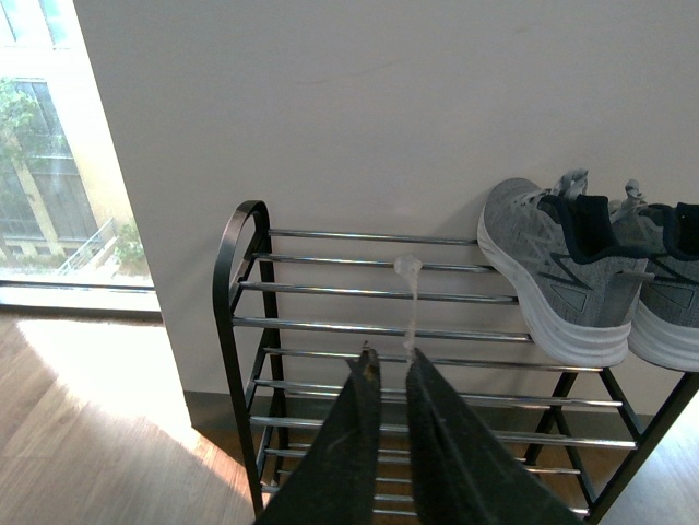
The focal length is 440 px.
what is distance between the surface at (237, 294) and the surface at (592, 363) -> 32.0 cm.
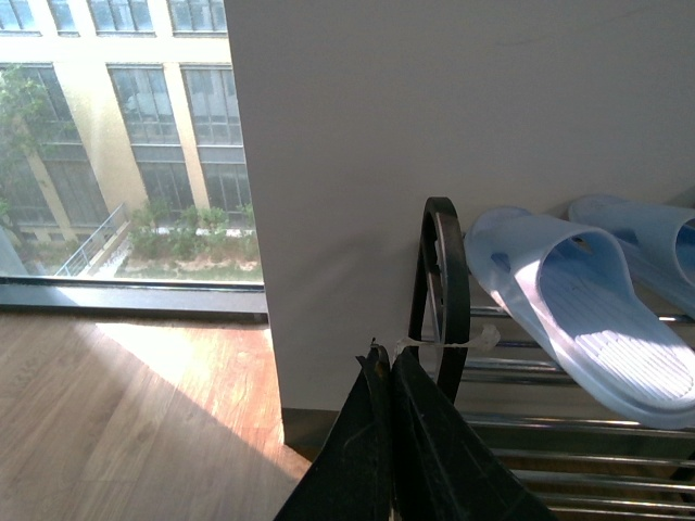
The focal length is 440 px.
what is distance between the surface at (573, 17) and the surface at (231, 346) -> 82.0 cm.
